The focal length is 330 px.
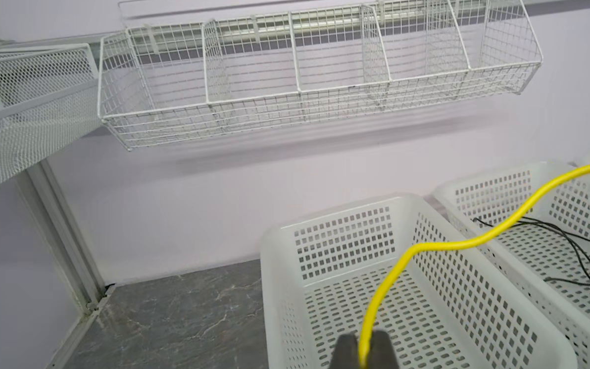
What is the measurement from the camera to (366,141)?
0.613 metres

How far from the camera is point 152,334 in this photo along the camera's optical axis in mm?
560

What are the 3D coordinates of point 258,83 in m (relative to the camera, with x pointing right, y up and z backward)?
(-0.055, 0.157, -0.563)

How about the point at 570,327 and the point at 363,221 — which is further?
the point at 363,221

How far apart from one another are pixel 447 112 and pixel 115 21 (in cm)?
55.5

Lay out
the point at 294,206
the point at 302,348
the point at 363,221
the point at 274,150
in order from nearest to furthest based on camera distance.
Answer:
the point at 302,348
the point at 363,221
the point at 274,150
the point at 294,206

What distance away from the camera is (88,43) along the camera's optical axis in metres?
0.508

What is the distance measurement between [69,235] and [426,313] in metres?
0.596

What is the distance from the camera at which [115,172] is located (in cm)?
63.2

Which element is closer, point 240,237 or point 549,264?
point 549,264

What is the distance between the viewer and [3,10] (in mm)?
525

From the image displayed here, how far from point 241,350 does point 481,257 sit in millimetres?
339

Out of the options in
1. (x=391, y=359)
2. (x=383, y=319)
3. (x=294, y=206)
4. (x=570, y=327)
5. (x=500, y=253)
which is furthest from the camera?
(x=294, y=206)

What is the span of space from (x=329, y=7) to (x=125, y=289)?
569 mm

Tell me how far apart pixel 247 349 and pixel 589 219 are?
56.6 cm

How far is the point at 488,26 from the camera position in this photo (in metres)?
0.529

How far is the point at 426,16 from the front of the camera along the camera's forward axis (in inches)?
19.70

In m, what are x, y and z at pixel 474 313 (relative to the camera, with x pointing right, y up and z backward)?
(0.221, -0.148, -0.384)

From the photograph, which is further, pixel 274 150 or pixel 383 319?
pixel 274 150

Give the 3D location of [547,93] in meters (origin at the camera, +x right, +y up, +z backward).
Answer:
(0.497, 0.167, -0.572)

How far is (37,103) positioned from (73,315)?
40.7 centimetres

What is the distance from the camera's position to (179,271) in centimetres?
70.3

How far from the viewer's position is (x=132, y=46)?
51.0cm
